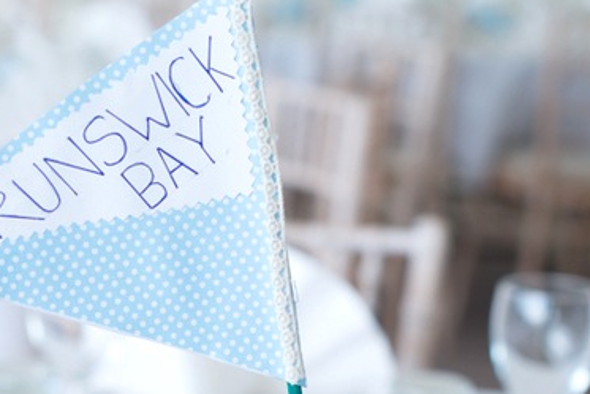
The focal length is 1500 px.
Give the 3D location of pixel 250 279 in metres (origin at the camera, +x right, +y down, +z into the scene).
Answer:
(-0.02, 0.03, 0.62)

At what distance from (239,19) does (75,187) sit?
97 mm

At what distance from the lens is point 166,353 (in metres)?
1.26

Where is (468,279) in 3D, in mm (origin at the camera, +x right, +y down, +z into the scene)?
(531, 254, 4646)

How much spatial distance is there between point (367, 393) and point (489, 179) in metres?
3.17

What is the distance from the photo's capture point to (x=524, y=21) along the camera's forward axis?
532 cm

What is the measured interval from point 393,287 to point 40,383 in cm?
281

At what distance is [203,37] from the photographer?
60 cm

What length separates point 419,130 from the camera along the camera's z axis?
12.5 feet

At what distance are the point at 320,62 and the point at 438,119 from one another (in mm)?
465

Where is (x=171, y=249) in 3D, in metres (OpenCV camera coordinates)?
(-0.05, 0.02, 0.62)

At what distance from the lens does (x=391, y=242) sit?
1732 mm

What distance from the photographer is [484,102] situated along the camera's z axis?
14.7 feet

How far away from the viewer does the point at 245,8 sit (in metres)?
0.59

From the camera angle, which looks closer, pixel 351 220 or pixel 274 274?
pixel 274 274

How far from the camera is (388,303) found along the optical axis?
385 cm

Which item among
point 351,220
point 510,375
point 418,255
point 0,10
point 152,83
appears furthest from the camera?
point 0,10

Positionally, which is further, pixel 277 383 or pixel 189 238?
pixel 277 383

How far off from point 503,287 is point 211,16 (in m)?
0.74

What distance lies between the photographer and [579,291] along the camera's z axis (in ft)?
4.17

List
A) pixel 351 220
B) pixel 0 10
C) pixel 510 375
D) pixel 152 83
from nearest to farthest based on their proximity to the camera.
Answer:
pixel 152 83 < pixel 510 375 < pixel 351 220 < pixel 0 10

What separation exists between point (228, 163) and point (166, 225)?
37 millimetres

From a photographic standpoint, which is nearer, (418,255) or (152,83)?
(152,83)
